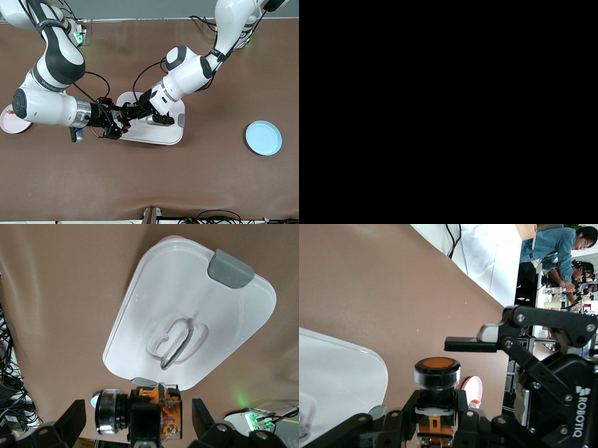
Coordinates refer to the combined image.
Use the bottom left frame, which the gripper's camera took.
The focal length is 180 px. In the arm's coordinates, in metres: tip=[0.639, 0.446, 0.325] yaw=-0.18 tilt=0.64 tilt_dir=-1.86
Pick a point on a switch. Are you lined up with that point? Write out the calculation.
Switch: pixel (154, 411)
Spot straight below the gripper: (138, 402)
Offset right in the image ≈ 0.015 m
Offset up in the image ≈ 0.000 m
Image right, in the arm's axes = (cos(yaw), sin(yaw)) = (cos(-0.18), sin(-0.18)) = (0.984, -0.179)
Image up, in the arm's axes = (-sin(yaw), cos(yaw)) = (0.179, 0.984)
Move = offset right × image right + offset up × image up = 0.015 × (0.984, -0.179) + 0.000 × (0.179, 0.984) = (0.015, -0.003) m
Target = tip + move = (0.639, 0.446) + (0.015, -0.003) = (0.654, 0.443) m
Length of the move = √(0.015² + (-0.003)²) = 0.015 m
Lined up (within 0.02 m)? 0.015 < 0.02, so yes
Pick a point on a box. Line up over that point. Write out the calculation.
Box: pixel (187, 308)
Spot straight below the gripper: (138, 402)
Offset right in the image ≈ 0.059 m
Offset up in the image ≈ -0.012 m, ignoring height (the point only appears above the landing spot because of the viewpoint)
Image right, in the arm's axes = (cos(yaw), sin(yaw)) = (cos(-0.18), sin(-0.18)) = (0.984, -0.179)
Image up, in the arm's axes = (-sin(yaw), cos(yaw)) = (0.179, 0.984)
Move = offset right × image right + offset up × image up = 0.059 × (0.984, -0.179) + (-0.012) × (0.179, 0.984) = (0.056, -0.022) m
Target = tip + move = (0.639, 0.446) + (0.056, -0.022) = (0.695, 0.424) m
Length of the move = √(0.056² + (-0.022)²) = 0.060 m
Lined up to begin with (within 0.02 m)? 0.060 ≥ 0.02, so no
